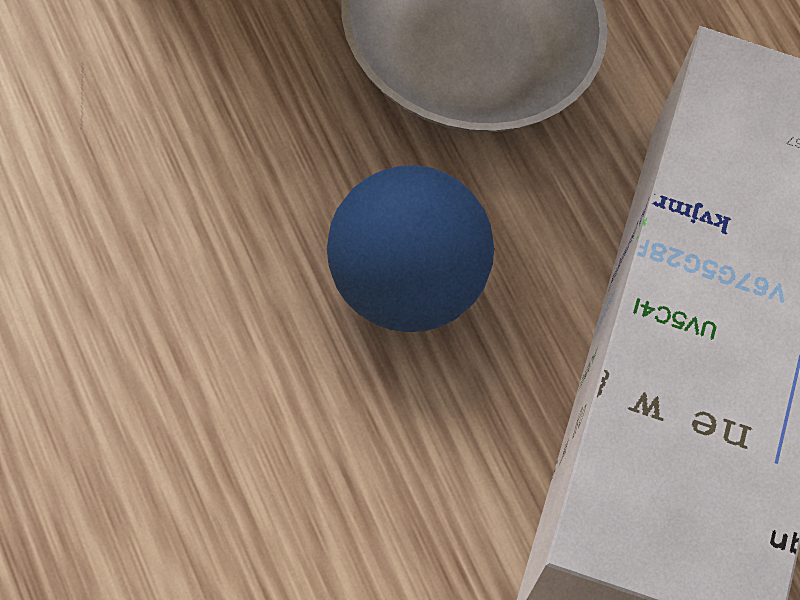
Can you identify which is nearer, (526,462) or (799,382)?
(799,382)

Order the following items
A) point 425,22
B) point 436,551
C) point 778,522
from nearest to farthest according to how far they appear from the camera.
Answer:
point 778,522
point 436,551
point 425,22

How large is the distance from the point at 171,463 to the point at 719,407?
181mm

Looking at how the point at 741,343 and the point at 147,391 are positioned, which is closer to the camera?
the point at 741,343

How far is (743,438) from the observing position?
0.607 meters

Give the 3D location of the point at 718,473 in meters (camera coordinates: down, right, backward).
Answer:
(0.053, 0.097, -0.600)

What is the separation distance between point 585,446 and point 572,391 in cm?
8.6

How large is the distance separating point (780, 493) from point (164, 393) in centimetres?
20.7

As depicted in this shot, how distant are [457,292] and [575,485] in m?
0.089

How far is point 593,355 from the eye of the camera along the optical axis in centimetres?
66.4

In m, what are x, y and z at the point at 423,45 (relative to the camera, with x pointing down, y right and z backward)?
(-0.095, 0.009, -0.738)

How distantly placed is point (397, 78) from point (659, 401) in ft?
0.599

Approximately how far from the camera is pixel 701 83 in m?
0.667

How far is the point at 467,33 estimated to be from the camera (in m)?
0.743

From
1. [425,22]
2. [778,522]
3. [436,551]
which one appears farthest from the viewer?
[425,22]

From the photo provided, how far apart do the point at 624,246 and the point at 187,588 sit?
0.192 m

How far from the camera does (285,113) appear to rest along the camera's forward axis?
721mm

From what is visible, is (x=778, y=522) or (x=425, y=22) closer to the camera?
(x=778, y=522)

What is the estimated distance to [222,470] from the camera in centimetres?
65.3

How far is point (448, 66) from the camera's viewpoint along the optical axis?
0.735 meters

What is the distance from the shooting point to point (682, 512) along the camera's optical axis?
59.3 cm

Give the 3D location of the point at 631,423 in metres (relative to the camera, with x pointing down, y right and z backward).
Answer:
(0.038, 0.071, -0.604)

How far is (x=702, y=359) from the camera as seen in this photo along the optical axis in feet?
2.027
